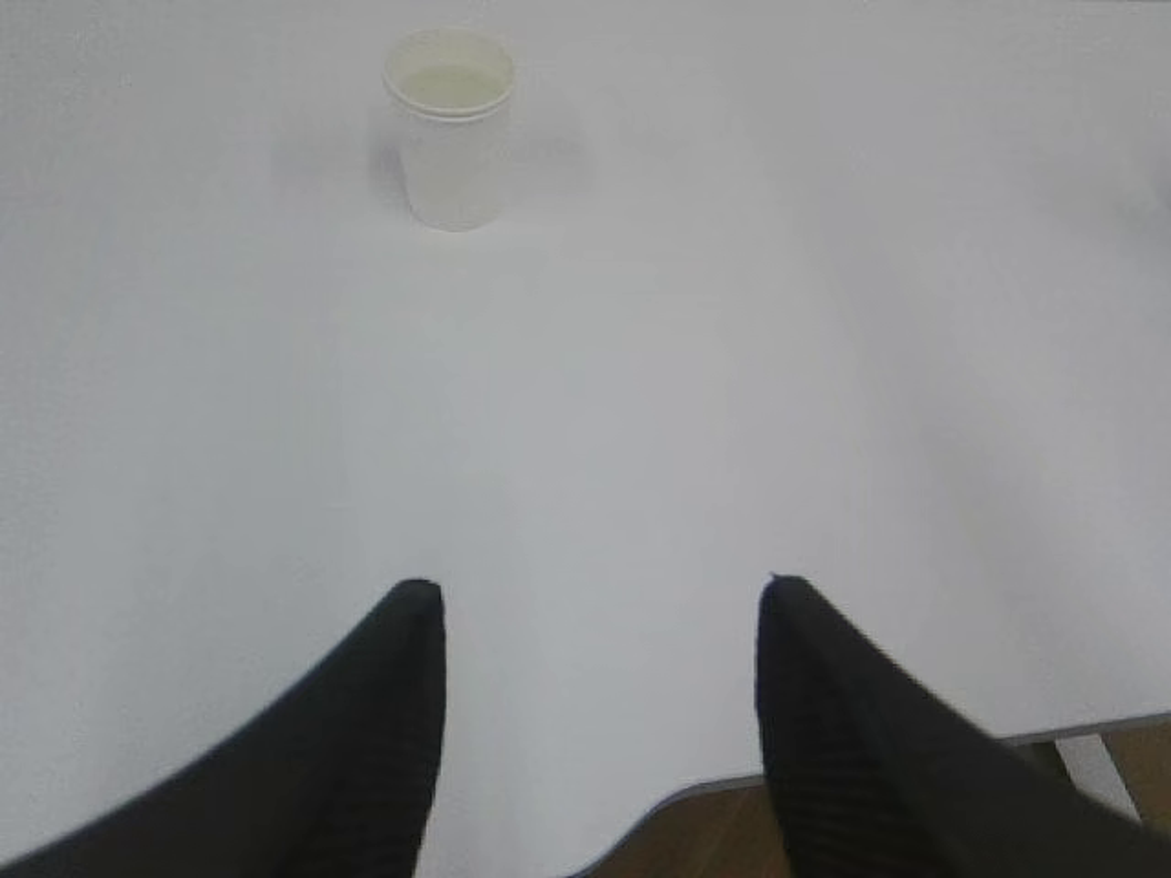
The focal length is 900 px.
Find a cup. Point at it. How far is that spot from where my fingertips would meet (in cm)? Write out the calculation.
Where the fingertips would meet: at (602, 646), depth ≈ 12.0 cm
Cup: at (449, 77), depth ≈ 48.8 cm
Forward = object depth − fingertip depth = 48.8 − 12.0 = 36.8 cm
Right of the fingertips ≈ -7.6 cm
Down from the fingertips ≈ -21.1 cm
Straight-line distance = √(forward² + right² + down²) = √(36.8² + (-7.6)² + (-21.1)²) = 43.1 cm
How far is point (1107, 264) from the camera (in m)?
0.544
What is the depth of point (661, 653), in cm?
36.6
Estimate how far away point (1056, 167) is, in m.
0.599
